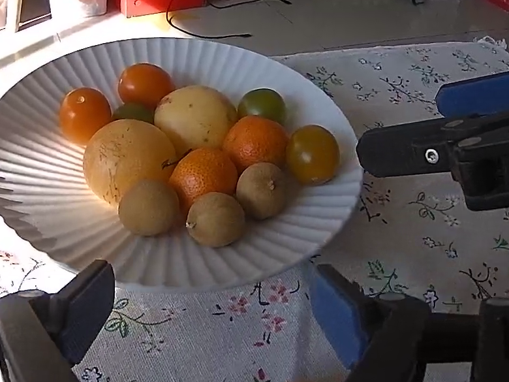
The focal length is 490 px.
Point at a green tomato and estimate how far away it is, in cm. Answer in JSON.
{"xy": [261, 106], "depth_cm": 27.2}
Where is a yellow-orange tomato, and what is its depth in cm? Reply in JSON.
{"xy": [312, 154], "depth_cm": 23.4}
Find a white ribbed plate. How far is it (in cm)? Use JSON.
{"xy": [12, 183], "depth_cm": 22.3}
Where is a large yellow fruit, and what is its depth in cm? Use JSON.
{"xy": [129, 157], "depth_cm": 23.1}
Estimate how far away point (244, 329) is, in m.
0.210
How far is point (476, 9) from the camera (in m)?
1.480
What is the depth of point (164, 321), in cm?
20.8
